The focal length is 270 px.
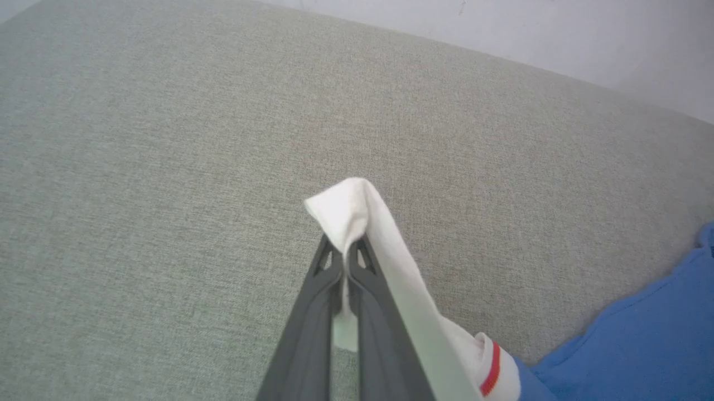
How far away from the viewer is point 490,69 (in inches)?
12.12

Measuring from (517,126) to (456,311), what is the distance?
0.185m

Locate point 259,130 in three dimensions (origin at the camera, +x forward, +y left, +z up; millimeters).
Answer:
(200, 70, 46)

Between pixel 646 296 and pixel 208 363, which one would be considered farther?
pixel 646 296

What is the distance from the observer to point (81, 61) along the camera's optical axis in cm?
22.2

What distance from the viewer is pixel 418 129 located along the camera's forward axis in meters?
0.227

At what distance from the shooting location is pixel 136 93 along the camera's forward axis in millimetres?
206

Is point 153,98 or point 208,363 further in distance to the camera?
point 153,98

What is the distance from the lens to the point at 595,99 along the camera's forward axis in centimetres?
31.0

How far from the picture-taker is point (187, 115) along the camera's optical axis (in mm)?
199

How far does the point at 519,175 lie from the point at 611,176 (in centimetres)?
9.7

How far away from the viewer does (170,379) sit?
0.124 metres

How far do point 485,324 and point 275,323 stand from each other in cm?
11.6

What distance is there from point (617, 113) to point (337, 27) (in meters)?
0.334

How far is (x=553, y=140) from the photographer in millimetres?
247

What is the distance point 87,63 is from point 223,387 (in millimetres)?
279

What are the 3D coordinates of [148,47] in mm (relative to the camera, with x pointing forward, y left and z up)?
(243, 189, 134)

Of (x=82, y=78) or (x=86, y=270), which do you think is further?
(x=82, y=78)

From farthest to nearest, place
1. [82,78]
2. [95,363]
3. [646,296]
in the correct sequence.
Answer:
1. [82,78]
2. [646,296]
3. [95,363]

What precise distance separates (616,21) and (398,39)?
40.1 cm

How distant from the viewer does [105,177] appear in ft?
0.542

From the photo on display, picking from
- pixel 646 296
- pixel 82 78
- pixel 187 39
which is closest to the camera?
pixel 646 296

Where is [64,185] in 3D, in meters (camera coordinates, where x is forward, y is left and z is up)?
(0.160, 0.178, 0.005)
